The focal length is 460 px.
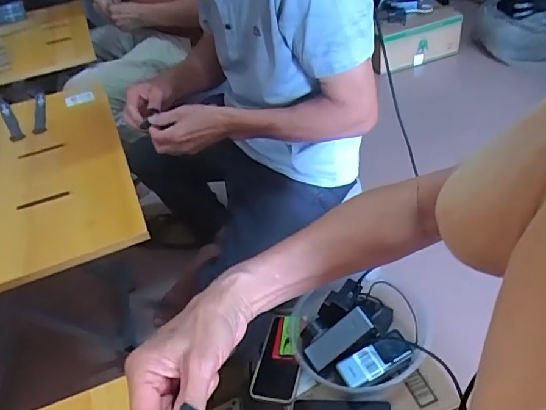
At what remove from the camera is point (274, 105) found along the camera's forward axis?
0.85 meters

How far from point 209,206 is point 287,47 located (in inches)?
23.72

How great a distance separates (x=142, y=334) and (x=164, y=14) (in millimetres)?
822

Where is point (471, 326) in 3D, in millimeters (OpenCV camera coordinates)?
(343, 209, 778)

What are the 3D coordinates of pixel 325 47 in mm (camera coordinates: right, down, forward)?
(80, -241, 700)

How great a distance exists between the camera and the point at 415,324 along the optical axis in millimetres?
834

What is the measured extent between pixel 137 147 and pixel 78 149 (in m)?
0.32

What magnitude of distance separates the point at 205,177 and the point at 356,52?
0.58 m

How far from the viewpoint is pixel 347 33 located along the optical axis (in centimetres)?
69.2

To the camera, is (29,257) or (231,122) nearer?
(29,257)

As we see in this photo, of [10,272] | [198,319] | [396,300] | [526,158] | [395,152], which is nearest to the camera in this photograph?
[526,158]

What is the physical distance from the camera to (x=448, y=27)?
2098 mm

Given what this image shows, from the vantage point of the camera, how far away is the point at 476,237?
0.913 feet

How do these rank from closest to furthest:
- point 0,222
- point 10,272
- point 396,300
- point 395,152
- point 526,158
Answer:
point 526,158
point 10,272
point 0,222
point 396,300
point 395,152

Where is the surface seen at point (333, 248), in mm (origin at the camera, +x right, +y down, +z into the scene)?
(52, 37, 391)

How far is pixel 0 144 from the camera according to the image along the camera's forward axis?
3.098ft

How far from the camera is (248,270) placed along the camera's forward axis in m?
0.36

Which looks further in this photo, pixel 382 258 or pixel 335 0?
pixel 335 0

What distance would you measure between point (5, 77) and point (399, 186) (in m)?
1.30

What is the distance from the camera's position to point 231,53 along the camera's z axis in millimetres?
851

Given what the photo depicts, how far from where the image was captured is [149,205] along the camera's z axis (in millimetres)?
1384

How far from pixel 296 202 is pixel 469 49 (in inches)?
71.55

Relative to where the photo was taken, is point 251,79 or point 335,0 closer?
point 335,0
